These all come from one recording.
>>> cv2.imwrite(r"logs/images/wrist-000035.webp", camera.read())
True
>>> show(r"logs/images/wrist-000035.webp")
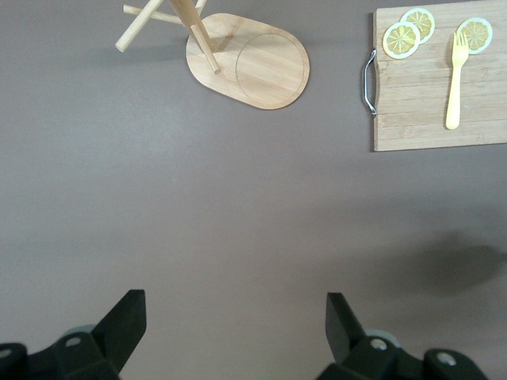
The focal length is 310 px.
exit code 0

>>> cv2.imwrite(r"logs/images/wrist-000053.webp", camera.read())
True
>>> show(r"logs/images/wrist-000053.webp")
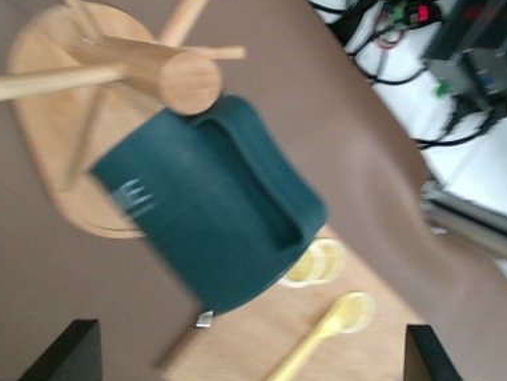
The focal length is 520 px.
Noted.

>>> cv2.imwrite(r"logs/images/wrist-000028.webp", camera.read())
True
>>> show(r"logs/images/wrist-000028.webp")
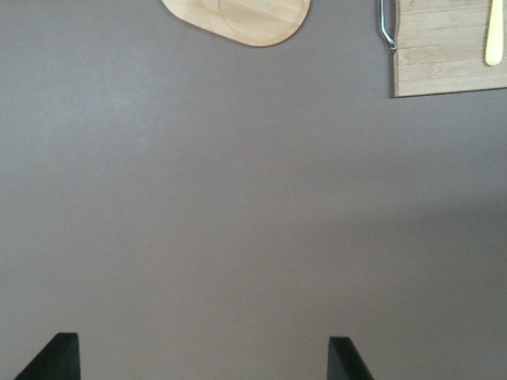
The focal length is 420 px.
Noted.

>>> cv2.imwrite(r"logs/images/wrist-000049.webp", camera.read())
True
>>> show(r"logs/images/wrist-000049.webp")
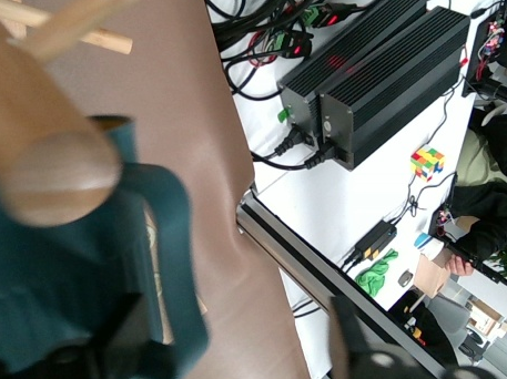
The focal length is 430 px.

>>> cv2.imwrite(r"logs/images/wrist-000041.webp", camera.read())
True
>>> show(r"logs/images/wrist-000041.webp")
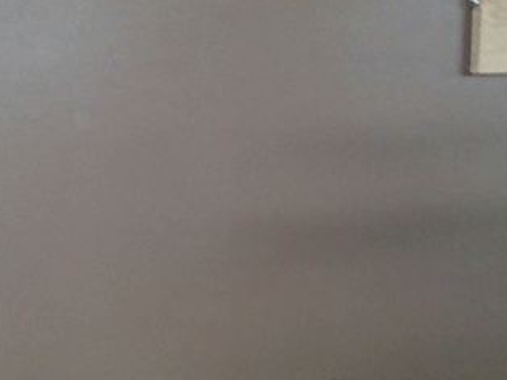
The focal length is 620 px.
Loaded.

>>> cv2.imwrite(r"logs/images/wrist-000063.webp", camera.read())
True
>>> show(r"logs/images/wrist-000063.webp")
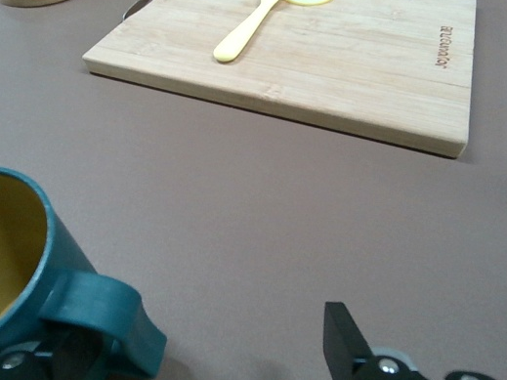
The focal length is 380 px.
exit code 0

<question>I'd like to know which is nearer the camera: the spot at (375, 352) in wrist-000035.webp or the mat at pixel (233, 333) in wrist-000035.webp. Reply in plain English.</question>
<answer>Between the spot at (375, 352) in wrist-000035.webp and the mat at pixel (233, 333) in wrist-000035.webp, the one more in the foreground is the spot at (375, 352) in wrist-000035.webp.</answer>
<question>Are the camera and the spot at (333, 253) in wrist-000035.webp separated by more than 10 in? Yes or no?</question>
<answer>yes</answer>
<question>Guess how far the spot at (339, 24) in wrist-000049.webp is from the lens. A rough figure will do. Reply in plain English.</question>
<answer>The estimated depth of the spot at (339, 24) in wrist-000049.webp from the camera is 23 in.</answer>
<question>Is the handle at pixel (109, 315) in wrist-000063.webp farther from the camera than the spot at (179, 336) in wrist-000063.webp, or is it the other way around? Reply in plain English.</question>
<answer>When the handle at pixel (109, 315) in wrist-000063.webp and the spot at (179, 336) in wrist-000063.webp are compared by camera distance, the farther is the spot at (179, 336) in wrist-000063.webp.</answer>
